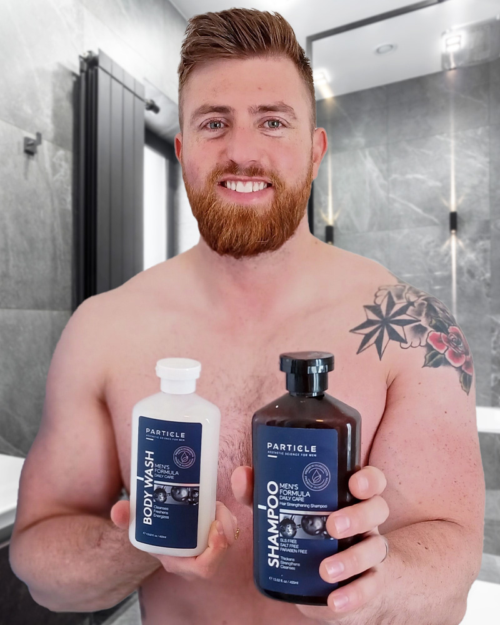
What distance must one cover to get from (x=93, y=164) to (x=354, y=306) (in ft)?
2.72

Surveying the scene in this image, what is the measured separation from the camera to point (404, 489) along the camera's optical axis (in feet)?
1.75

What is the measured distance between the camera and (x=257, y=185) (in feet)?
1.91

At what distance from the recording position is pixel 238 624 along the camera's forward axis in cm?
58

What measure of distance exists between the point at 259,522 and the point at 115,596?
38cm

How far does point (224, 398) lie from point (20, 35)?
0.97 metres

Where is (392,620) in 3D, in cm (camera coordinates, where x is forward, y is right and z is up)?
(48, 16, -34)

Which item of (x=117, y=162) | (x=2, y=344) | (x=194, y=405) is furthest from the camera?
(x=117, y=162)

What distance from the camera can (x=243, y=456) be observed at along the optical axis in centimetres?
56

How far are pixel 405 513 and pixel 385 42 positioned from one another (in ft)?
4.03

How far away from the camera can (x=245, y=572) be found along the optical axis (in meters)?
0.58

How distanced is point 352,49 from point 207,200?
3.00ft

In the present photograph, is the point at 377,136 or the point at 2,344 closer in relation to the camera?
the point at 2,344

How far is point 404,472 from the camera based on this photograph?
538mm

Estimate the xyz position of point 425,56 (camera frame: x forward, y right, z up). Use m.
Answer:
(1.30, 0.52, 0.76)

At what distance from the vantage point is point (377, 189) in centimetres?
142

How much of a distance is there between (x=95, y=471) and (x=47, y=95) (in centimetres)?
89

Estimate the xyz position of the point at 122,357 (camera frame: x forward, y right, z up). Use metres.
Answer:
(0.66, -0.19, -0.07)

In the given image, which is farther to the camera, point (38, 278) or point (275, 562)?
point (38, 278)

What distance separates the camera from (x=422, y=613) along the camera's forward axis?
499 millimetres

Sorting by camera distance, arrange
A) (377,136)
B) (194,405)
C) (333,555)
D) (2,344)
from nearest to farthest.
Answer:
(333,555), (194,405), (2,344), (377,136)

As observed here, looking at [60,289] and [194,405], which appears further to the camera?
[60,289]

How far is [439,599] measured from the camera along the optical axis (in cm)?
51
